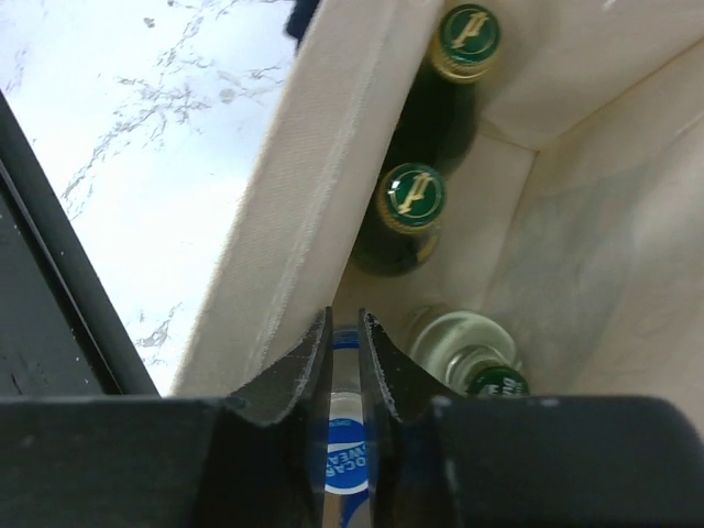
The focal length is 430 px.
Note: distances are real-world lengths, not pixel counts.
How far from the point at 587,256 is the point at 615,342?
0.211 feet

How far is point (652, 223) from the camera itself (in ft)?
0.611

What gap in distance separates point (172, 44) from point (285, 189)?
0.326 meters

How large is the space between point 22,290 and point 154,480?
0.419 m

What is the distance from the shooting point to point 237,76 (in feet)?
1.186

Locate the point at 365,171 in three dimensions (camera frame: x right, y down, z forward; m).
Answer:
(0.005, -0.032, 0.146)

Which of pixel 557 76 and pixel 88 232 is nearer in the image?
pixel 557 76

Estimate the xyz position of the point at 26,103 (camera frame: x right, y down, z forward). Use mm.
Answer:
(-276, -138, 364)

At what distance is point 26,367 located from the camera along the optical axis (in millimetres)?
354

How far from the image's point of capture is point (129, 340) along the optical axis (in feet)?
1.186

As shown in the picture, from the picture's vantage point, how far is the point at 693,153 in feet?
0.558

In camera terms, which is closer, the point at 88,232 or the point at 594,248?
the point at 594,248

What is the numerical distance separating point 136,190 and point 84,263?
0.077 meters

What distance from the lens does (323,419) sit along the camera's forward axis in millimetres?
112

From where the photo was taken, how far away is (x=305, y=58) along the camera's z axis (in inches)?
4.29

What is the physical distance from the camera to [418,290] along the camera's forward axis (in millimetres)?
352

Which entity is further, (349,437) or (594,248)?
(594,248)

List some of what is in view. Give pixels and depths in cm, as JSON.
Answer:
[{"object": "pale bottle", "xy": [468, 352], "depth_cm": 21.4}, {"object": "blue-capped bottle", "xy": [347, 461], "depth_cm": 14.7}]
